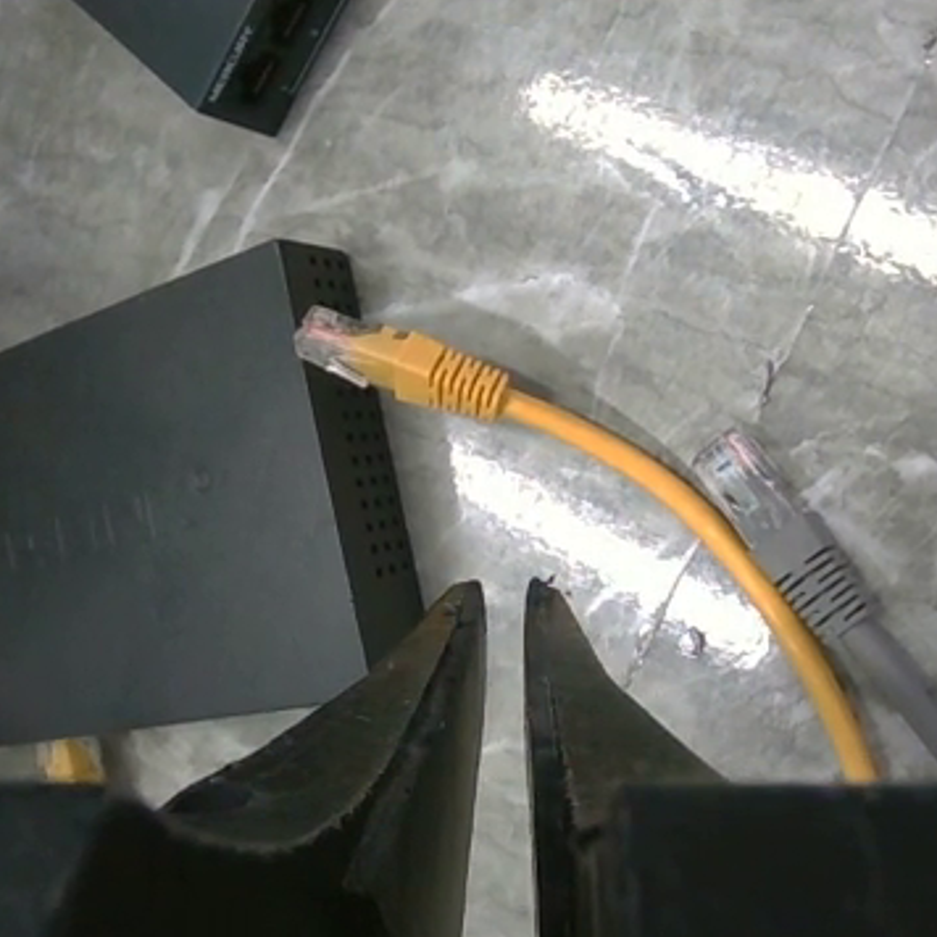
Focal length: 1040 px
Must the network switch at (111, 527) go left or right to be in the horizontal centre of the picture?
=> right
Is the plug at (340, 340) to the right of the network switch at (111, 527) or to the left of it, in the image?
=> right
Down or up in the picture: which way must the network switch at (111, 527) go to end up at the plug at (340, 340)?
=> up
